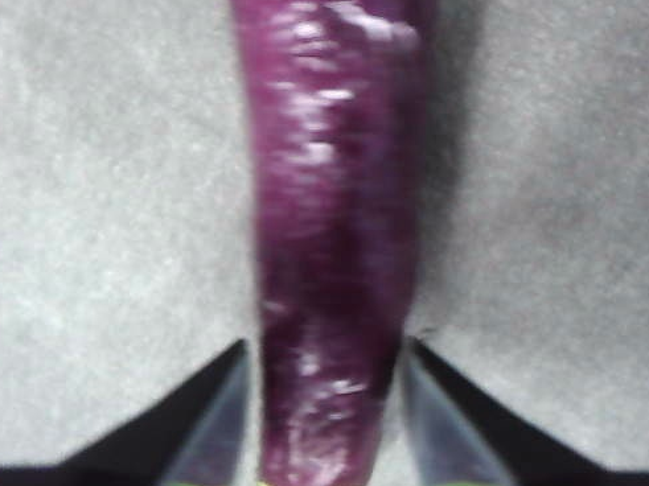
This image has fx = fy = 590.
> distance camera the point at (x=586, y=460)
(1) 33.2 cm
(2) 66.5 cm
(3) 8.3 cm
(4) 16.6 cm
3
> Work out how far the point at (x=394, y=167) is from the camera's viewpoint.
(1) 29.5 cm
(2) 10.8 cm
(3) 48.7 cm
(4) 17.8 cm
2
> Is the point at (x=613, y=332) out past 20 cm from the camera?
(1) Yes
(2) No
2
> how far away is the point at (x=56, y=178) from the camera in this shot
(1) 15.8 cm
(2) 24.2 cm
1
